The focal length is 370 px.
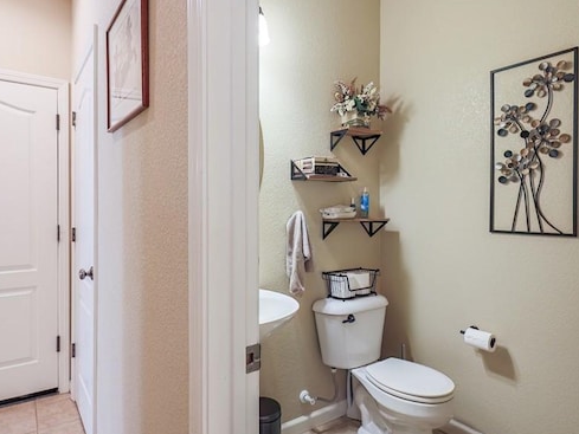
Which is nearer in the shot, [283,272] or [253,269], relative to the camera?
[253,269]

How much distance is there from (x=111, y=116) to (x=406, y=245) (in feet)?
5.76

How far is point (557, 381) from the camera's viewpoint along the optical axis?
67.1 inches

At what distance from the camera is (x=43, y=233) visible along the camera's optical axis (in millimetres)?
2309

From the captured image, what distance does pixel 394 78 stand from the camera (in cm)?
233

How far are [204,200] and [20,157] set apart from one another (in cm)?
215

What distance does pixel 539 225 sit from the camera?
1744mm

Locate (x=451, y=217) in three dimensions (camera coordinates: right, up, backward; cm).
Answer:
(88, 0, -208)

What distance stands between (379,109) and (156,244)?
1.66m

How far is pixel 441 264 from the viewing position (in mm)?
2129

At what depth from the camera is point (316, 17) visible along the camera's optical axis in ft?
6.91

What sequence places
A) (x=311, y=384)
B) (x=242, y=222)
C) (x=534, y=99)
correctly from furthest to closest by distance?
1. (x=311, y=384)
2. (x=534, y=99)
3. (x=242, y=222)

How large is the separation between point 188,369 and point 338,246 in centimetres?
152

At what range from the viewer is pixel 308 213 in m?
2.08

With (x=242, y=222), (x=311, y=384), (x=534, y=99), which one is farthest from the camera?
(x=311, y=384)

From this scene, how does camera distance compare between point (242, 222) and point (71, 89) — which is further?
point (71, 89)

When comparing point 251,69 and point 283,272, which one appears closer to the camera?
point 251,69

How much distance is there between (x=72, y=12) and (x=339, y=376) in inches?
112

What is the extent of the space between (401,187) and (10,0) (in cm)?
265

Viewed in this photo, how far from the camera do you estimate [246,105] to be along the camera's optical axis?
2.43ft

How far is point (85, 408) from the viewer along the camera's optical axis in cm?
195

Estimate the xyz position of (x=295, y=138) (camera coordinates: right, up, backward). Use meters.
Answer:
(0.03, 0.43, -2.04)

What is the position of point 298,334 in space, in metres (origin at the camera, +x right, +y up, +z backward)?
(0.05, -0.64, -2.06)
